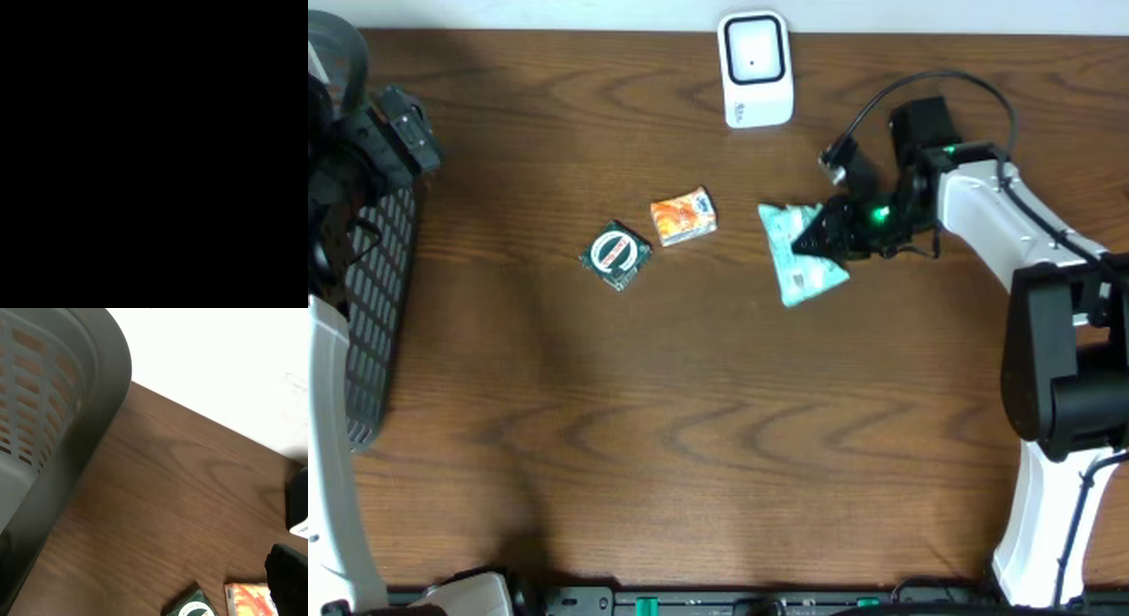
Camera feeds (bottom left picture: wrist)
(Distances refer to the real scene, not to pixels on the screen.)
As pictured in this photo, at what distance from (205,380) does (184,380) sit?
3.7 centimetres

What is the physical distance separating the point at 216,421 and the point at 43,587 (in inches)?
16.16

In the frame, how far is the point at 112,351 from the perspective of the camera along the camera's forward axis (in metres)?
0.161

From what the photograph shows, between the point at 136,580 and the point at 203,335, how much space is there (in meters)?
0.362

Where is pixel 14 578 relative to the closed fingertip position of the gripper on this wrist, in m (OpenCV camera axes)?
(-0.041, 0.008, 0.000)

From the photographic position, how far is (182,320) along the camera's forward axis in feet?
1.321

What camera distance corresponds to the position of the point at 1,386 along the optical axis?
9.57 inches

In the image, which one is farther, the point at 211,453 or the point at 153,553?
the point at 211,453

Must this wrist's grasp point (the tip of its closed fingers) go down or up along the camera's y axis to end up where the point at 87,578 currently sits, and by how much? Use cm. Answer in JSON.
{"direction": "down", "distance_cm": 11.8}

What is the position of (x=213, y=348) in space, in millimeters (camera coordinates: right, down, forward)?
(88, -172, 425)

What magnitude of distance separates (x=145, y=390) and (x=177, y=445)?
12.1 centimetres

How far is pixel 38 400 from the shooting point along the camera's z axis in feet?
0.788

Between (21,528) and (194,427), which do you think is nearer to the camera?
(21,528)

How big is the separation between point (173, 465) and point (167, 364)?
0.565ft

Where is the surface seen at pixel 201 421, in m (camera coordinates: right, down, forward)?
(0.088, -0.077, 0.535)

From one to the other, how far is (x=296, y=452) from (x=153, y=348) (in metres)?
0.341

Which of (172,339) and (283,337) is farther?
(172,339)

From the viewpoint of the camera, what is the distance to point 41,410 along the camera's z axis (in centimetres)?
25.0

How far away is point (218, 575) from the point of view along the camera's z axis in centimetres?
42.2

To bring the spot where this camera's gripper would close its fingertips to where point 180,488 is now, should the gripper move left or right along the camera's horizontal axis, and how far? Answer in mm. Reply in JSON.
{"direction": "right", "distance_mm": 51}

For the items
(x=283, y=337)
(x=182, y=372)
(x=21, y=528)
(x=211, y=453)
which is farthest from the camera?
(x=211, y=453)

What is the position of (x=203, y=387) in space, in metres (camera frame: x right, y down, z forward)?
(0.086, -0.130, 0.491)

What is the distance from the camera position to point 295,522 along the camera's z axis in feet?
1.592

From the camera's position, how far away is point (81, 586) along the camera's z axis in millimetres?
349

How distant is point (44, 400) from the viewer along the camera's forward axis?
0.776 feet

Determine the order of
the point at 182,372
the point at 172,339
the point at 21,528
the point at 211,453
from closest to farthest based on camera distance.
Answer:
the point at 21,528 < the point at 172,339 < the point at 182,372 < the point at 211,453

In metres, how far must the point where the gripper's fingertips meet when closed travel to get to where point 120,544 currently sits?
0.307
